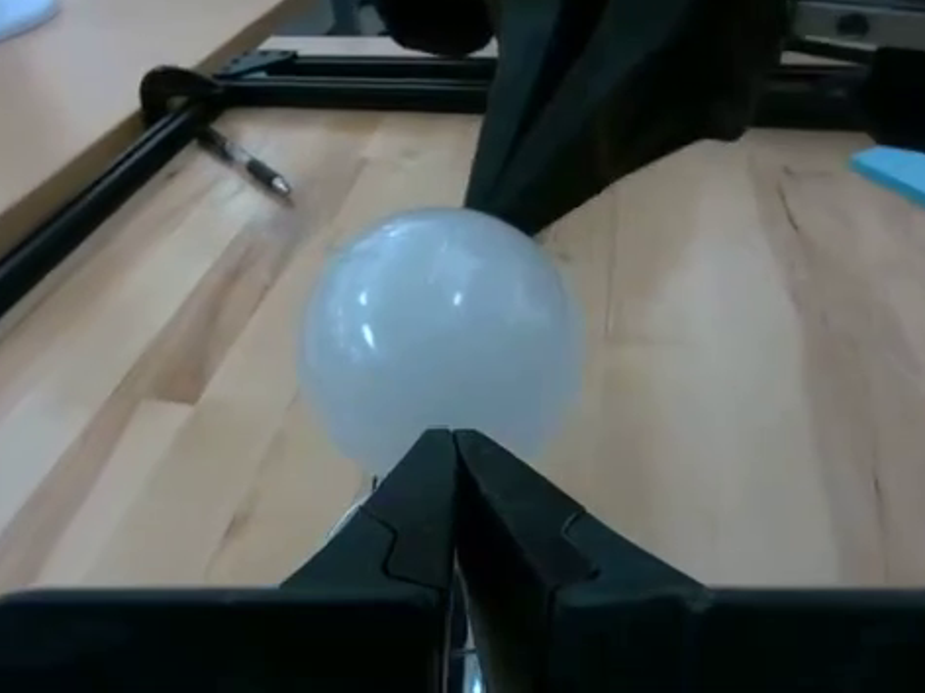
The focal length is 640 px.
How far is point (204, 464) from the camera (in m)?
0.275
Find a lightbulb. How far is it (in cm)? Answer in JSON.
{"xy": [439, 347], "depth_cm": 11.8}
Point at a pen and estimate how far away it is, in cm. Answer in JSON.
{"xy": [222, 145], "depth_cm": 49.3}
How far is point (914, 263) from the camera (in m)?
0.335
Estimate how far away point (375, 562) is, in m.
0.061
